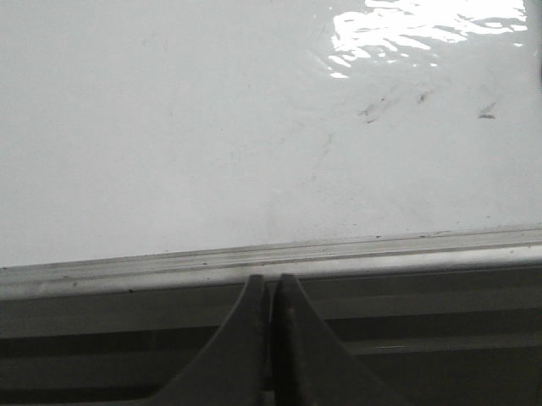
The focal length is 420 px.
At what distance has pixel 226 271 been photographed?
234 millimetres

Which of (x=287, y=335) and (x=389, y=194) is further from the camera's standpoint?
(x=389, y=194)

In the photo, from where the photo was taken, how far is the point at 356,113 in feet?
0.792

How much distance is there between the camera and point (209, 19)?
10.41 inches

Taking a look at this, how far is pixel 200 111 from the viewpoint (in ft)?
0.839

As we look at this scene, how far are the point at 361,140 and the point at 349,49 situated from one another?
56mm

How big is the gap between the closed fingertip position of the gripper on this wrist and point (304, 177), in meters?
0.131

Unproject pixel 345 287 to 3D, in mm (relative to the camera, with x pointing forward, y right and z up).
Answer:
(230, 40, -56)

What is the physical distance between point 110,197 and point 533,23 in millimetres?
264

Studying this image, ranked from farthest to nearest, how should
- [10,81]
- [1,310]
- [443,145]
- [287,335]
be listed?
[10,81] > [1,310] > [443,145] > [287,335]

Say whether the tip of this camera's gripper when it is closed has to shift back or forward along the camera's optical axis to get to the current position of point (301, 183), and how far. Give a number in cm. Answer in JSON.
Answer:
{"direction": "forward", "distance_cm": 12.3}

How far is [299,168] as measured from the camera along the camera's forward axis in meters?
0.241

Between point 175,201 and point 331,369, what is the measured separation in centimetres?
19.1

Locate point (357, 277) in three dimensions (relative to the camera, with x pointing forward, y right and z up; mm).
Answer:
(225, 46, -49)

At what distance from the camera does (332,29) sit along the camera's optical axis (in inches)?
9.93

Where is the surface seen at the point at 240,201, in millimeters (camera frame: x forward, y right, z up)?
(243, -18, -9)

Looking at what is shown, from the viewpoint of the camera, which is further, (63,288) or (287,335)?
(63,288)

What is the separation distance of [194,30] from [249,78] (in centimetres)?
4.9

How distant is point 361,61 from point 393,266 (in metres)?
0.119

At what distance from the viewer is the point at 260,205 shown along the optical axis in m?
0.241

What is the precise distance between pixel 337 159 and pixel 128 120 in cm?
13.2

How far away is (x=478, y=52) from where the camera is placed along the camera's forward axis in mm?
237

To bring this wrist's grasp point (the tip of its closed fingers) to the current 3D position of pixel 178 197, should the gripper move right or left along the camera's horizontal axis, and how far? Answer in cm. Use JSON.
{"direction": "left", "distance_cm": 5.5}

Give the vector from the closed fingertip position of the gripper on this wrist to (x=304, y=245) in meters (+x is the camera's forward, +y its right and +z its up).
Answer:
(0.117, 0.019, 0.000)

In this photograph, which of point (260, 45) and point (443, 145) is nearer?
point (443, 145)

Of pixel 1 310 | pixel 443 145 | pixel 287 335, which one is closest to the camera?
pixel 287 335

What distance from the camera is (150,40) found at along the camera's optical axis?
0.879 ft
